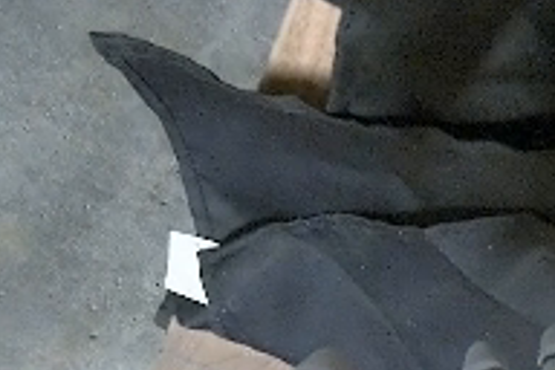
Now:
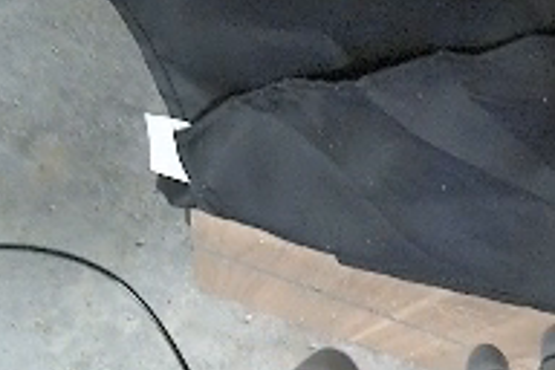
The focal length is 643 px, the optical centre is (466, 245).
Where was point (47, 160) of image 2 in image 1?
[2, 240]
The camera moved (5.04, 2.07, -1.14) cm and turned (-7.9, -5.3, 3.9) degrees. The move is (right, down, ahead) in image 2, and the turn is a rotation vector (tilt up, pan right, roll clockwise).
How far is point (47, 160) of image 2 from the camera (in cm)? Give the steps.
Match in image 1: (2, 240)
Lens distortion: small, but non-square pixels can throw off triangulation
Depth ≈ 80.6 cm
